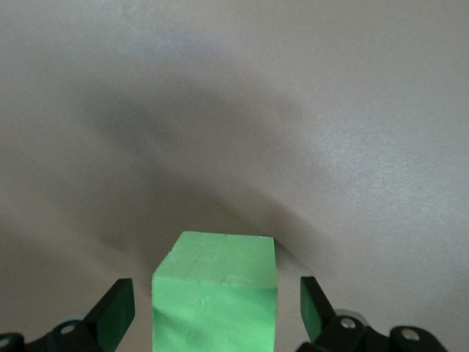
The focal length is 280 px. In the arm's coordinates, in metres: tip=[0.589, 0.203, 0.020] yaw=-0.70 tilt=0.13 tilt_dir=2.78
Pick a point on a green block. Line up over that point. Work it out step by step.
Green block: pixel (216, 293)
Spot straight below the gripper: (217, 280)
Gap right in the picture ≈ 0.007 m
Gap up in the picture ≈ 0.014 m (measured in the arm's xy plane; from this camera angle, the point appears below the landing spot)
Picture right, in the arm's axes = (cos(yaw), sin(yaw)) = (cos(-0.70), sin(-0.70)) = (0.765, -0.644)
Picture up, in the arm's axes = (-sin(yaw), cos(yaw)) = (0.644, 0.765)
Move = gap right × picture right + gap up × picture up = 0.007 × (0.765, -0.644) + 0.014 × (0.644, 0.765) = (0.014, 0.006) m
Target = tip + move = (0.589, 0.203) + (0.014, 0.006) = (0.603, 0.209) m
Distance to move = √(0.014² + 0.006²) = 0.015 m
Lined up to begin with (within 0.02 m)? 0.015 < 0.02, so yes
